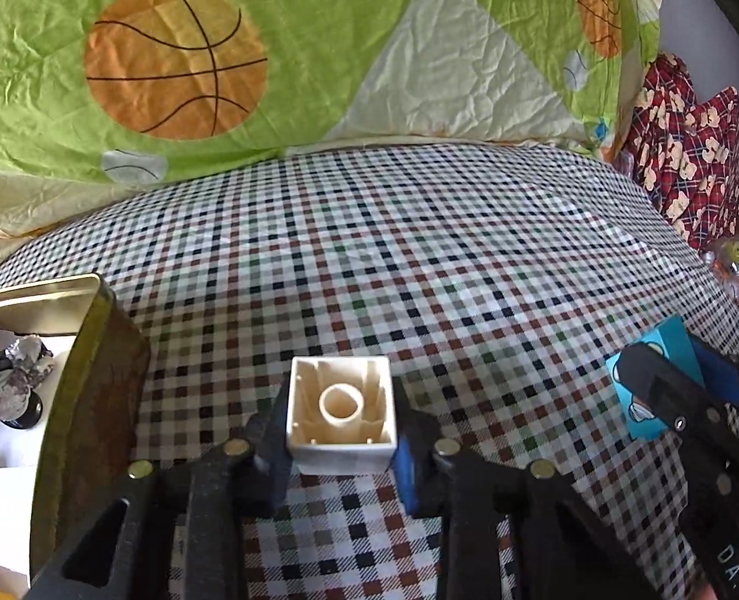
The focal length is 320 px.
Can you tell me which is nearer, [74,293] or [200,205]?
[74,293]

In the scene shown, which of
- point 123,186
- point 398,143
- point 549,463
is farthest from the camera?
point 398,143

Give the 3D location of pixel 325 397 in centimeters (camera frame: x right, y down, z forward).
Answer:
(-1.2, 2.8, 8.9)

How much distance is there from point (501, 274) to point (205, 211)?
0.227 m

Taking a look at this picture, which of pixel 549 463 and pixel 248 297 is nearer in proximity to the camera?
pixel 549 463

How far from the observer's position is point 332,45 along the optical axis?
211 mm

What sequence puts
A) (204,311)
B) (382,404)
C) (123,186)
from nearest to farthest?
(382,404), (204,311), (123,186)

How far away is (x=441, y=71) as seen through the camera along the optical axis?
262mm

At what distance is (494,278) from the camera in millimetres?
191

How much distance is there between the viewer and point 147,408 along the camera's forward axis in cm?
12.1

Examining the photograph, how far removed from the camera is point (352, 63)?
0.230 m

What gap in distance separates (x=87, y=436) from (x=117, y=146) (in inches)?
9.91

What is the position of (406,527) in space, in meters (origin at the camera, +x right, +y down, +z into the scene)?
(0.016, 0.085, 0.098)

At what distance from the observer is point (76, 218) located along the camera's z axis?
230mm

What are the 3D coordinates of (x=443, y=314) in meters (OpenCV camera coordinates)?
(0.041, 0.008, 0.172)

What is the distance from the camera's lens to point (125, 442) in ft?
0.334

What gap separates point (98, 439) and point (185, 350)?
0.069m

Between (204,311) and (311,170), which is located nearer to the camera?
(204,311)

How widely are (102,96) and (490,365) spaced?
0.340m

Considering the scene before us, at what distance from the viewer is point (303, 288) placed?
17.9 cm

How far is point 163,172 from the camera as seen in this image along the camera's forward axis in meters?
0.246

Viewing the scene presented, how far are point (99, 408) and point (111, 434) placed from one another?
14 mm

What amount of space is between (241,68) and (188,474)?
0.276m
